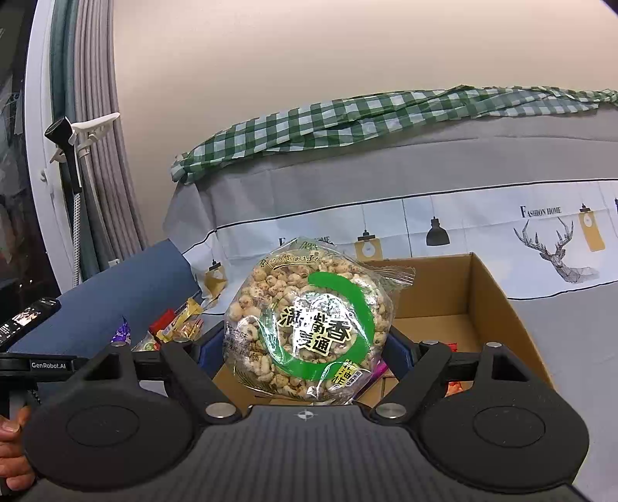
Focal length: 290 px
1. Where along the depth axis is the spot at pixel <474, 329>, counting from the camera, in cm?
Estimated at 36.3 centimeters.
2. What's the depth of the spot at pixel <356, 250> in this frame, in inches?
Looks like 26.4 inches.
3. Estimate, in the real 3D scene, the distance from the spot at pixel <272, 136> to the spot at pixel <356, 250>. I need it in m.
Approximately 0.354 meters.
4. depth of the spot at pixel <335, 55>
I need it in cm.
Maybe 70.4 centimeters.
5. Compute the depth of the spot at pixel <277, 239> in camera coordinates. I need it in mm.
The depth is 718 millimeters.
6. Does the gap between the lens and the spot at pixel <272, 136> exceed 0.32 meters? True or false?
true
